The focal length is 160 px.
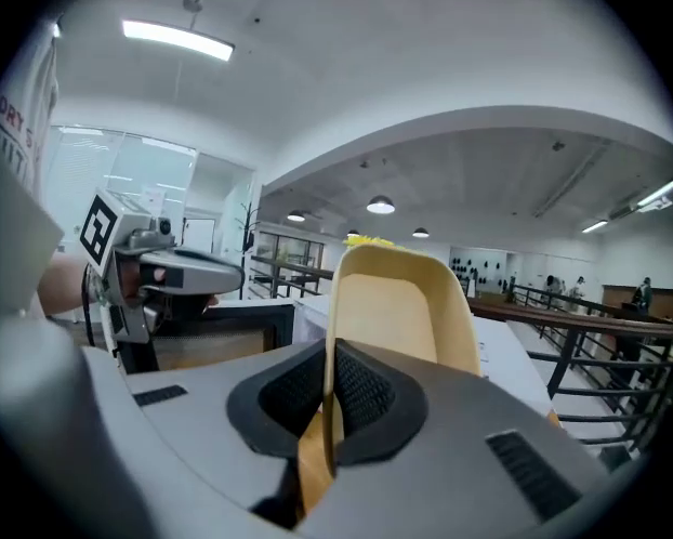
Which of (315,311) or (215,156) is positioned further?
(215,156)

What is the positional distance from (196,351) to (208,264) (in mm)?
221

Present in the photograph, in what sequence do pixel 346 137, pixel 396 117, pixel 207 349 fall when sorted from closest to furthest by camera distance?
1. pixel 207 349
2. pixel 396 117
3. pixel 346 137

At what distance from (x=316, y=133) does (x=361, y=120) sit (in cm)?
63.0

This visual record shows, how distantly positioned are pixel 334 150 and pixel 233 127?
179.8 centimetres

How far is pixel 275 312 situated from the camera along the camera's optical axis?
0.30 m

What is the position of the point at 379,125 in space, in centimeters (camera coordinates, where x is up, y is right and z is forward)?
(112.3, 33.9, 99.1)

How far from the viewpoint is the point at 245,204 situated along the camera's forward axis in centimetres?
220.3

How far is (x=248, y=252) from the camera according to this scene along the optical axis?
212.0 cm

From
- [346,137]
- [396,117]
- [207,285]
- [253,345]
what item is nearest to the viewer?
[207,285]

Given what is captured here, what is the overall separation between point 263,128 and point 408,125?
2.33 metres

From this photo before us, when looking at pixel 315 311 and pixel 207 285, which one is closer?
pixel 207 285

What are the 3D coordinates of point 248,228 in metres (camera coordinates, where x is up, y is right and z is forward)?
(0.561, -1.233, 2.071)

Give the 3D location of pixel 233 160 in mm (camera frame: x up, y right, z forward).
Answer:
(1543, -1476, 1814)

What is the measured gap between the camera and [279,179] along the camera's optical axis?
2.00 m

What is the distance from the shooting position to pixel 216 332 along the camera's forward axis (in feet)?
0.80

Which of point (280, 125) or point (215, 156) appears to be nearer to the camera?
point (215, 156)

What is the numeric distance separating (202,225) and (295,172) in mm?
3096

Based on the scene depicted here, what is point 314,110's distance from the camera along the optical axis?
5.052 ft

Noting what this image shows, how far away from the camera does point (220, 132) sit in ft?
5.12

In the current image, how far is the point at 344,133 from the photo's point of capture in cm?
122.8

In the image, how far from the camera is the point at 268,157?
2153mm

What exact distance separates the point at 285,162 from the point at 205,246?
3.08 m
